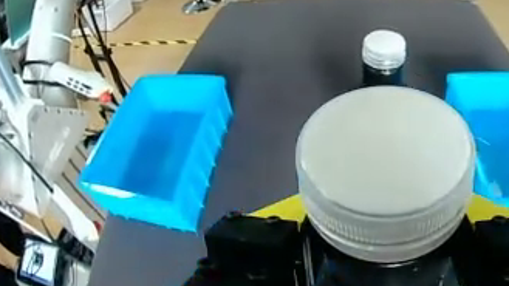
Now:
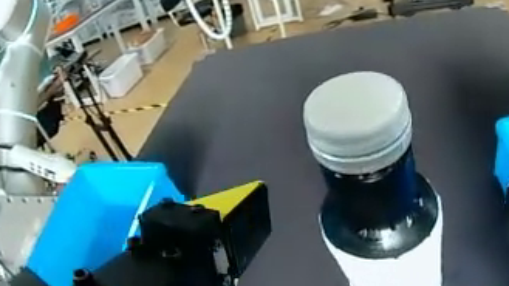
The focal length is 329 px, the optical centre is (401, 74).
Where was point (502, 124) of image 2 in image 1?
[451, 77]
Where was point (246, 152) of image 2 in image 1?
[273, 78]
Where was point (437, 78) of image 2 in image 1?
[413, 46]
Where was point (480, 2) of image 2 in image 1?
out of view
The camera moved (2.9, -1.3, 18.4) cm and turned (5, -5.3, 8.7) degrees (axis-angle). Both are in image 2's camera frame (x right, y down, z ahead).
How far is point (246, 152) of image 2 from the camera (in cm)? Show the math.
Match in image 1: (273, 78)
Lens distortion: too large to triangulate
Estimated depth ≈ 37.4 cm
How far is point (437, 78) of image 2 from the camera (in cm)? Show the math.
Match in image 1: (413, 46)
Lens distortion: small
Corrected for the turn = (413, 46) rotated by (-5, 5.3, -8.7) degrees = (441, 71)
Disparity in y = 71 - 78 = -7 px, too small to triangulate
Estimated depth ≈ 48.2 cm
